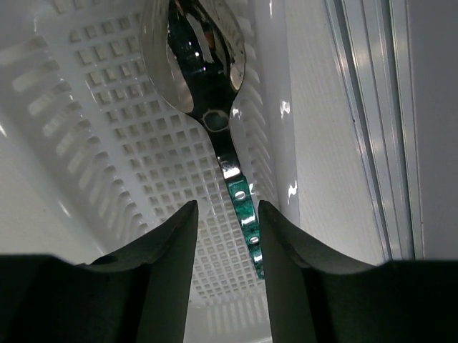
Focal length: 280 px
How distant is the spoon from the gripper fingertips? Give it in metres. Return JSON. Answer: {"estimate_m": 0.083}
